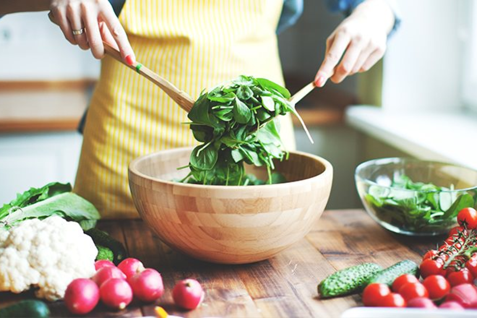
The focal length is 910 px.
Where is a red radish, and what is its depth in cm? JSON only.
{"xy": [81, 296], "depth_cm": 109.1}
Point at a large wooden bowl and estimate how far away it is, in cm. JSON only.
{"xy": [229, 206], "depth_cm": 116.1}
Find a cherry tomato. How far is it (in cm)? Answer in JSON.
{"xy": [413, 291], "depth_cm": 110.8}
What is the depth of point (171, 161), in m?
1.387
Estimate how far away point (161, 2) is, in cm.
154.3
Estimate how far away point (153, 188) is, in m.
1.196
